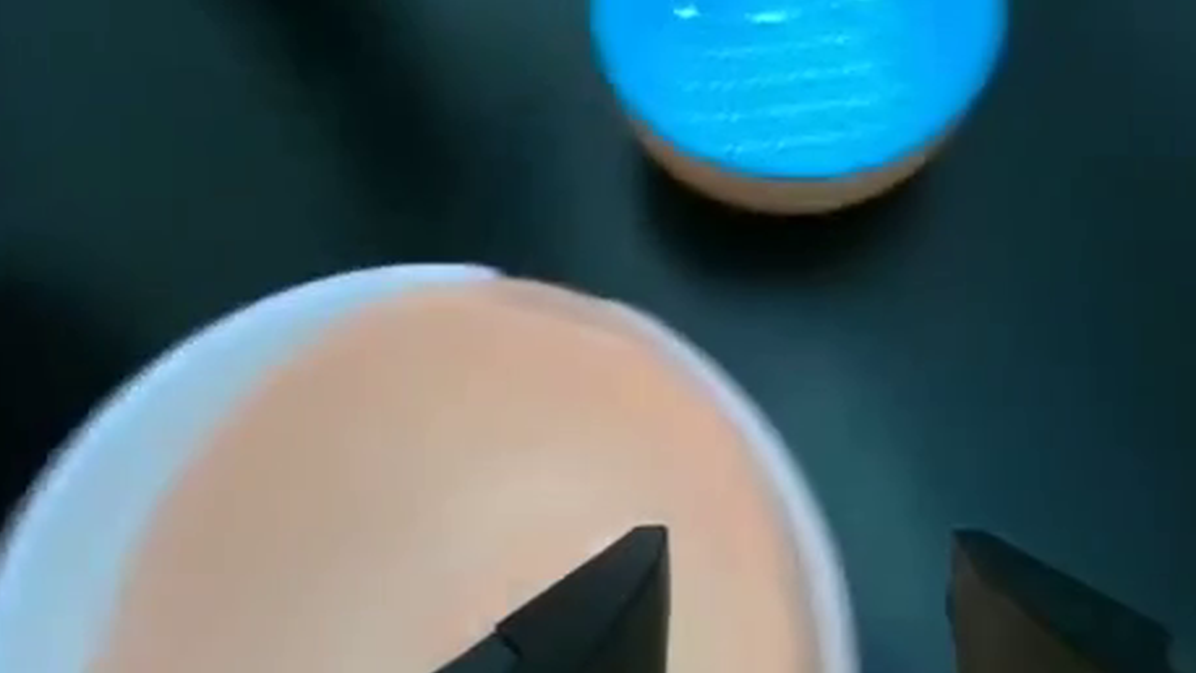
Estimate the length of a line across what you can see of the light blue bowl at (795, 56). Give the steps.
Actual size ≈ 11.2 cm
Edge pixels: (601, 63), (993, 63)
Apparent size = 993 − 601 = 392 px
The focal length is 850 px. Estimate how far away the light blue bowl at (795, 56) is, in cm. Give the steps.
Depth = focal length × actual size ÷ apparent size = 850 × 11.2 ÷ 392 = 24.3 cm
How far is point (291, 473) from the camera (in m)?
0.21
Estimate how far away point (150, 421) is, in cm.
18.8
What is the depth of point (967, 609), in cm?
9.5
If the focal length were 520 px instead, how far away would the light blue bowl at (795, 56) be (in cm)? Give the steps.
Depth = focal length × actual size ÷ apparent size = 520 × 11.2 ÷ 392 = 14.9 cm
